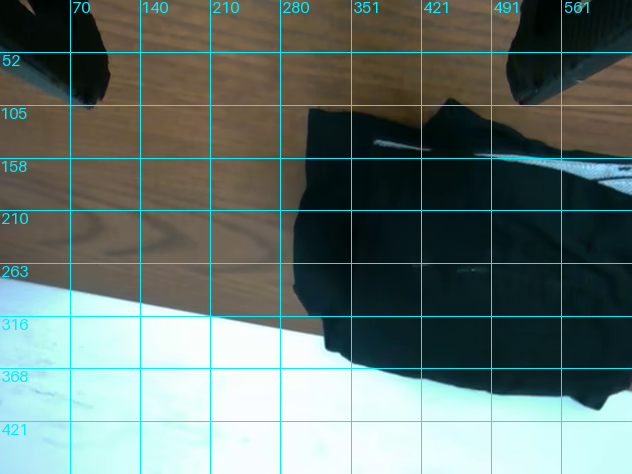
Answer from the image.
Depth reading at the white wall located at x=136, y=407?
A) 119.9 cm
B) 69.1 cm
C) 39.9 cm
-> C)
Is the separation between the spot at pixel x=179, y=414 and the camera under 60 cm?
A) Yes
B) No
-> A)
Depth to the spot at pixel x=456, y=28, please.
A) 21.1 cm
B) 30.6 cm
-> B)
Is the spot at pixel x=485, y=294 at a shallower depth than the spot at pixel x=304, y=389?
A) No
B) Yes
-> B)
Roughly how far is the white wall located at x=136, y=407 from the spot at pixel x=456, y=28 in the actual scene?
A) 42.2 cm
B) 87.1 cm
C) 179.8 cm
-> A)
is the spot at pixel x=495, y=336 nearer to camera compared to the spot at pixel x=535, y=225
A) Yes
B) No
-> B)
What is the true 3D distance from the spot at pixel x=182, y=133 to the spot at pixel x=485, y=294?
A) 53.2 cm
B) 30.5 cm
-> B)
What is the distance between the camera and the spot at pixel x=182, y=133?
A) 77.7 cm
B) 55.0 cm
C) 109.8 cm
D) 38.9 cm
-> D)
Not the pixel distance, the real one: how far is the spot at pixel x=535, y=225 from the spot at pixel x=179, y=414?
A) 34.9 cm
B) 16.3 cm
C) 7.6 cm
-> A)
